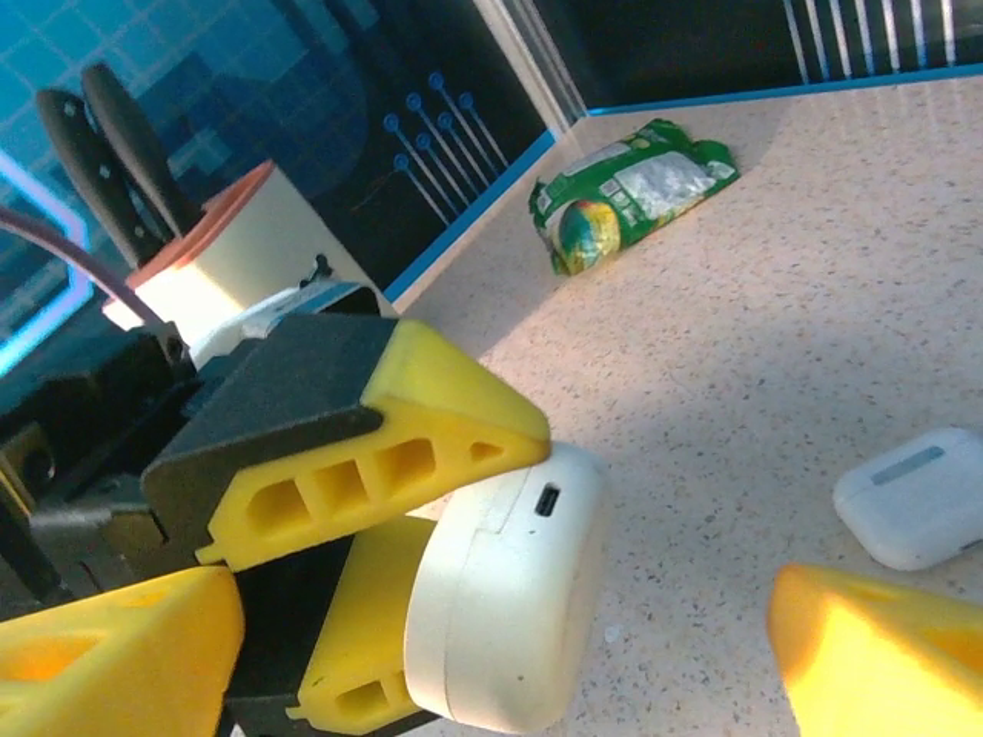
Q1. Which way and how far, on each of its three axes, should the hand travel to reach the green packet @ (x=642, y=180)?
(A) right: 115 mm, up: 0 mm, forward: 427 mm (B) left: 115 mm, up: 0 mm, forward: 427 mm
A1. A

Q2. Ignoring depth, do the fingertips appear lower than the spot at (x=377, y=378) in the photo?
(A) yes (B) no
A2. A

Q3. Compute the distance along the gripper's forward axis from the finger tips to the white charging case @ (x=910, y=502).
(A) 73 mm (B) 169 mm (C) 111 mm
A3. C

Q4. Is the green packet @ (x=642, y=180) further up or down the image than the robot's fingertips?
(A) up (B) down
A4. A

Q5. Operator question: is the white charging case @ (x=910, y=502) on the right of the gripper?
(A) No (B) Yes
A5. B

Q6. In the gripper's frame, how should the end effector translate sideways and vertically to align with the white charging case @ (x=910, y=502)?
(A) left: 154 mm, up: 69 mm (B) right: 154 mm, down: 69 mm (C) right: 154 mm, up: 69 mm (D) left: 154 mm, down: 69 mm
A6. B

